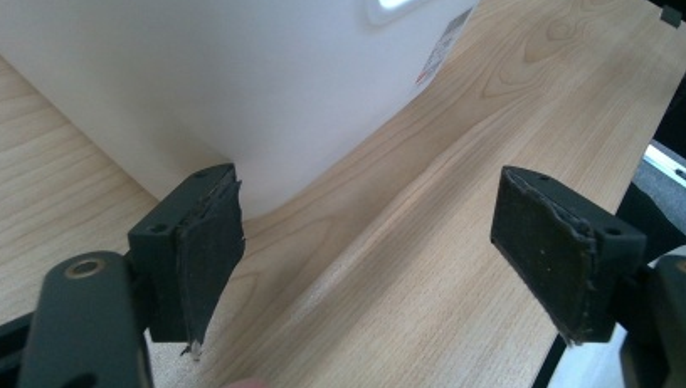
What's the length of the vector from the spot at pixel <474, 266> to the spot at pixel <522, 120>? Give it in centimetres.
12

Depth ordering question: the spot at pixel <543, 69> in front of the spot at pixel <488, 167> relative to the camera? (yes/no)
no

Depth of the spot at pixel <565, 52> from the viewer? Give it in centimetres.
29

Is the spot at pixel <522, 120> or the spot at pixel <315, 298> the nearer one?
spot at pixel <315, 298>

40 centimetres: is the spot at pixel <73, 146> farther than that from the camera? (yes/no)
no

Is the spot at pixel <474, 266> at less than 40 centimetres from the camera? (yes/no)
yes

